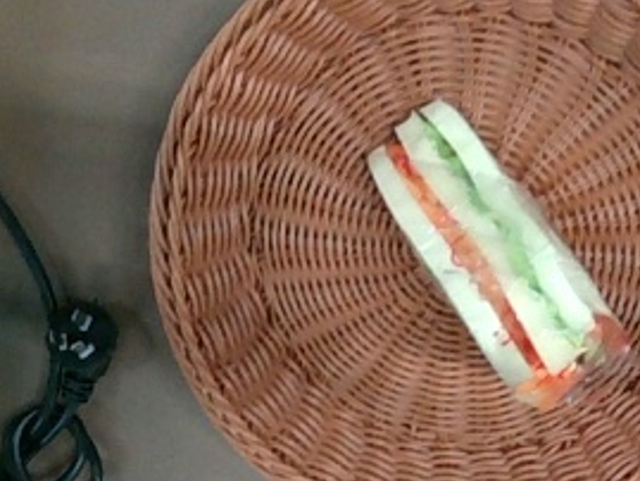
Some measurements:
Suppose a gap were cut just big enough for the basket at <322, 351> to drop through. Could the sandwich be dropped through it?
yes
Is the sandwich closer to the right or left edge of the photo?
right
Would rotating the camera to the right push the sandwich further from the centre of view?
no
